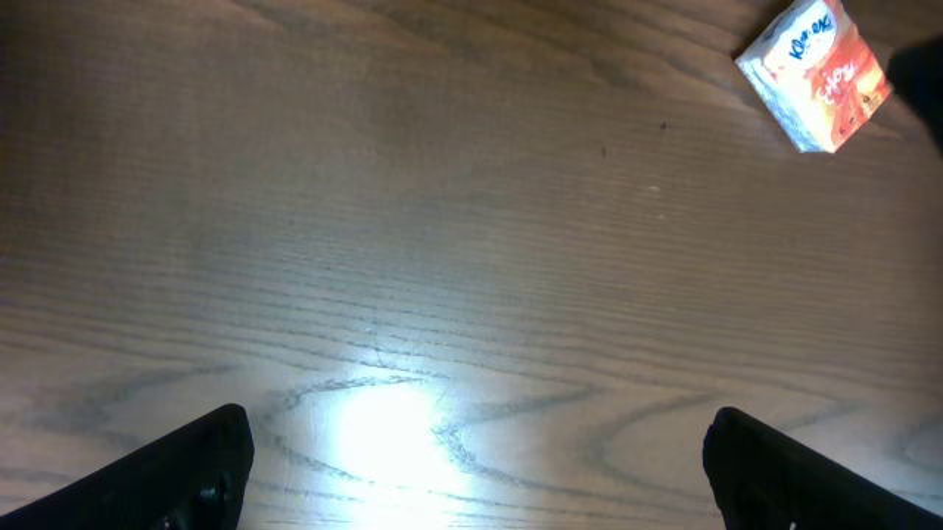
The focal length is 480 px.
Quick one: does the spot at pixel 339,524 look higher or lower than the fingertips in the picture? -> lower
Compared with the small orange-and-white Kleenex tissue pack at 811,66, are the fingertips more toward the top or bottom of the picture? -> bottom
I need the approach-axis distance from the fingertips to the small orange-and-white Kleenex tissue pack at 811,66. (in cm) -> 19.9 cm
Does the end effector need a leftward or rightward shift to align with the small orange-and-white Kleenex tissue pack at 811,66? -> right
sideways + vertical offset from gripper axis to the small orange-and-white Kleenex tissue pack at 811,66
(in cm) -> right: 17.7 cm / up: 5.7 cm
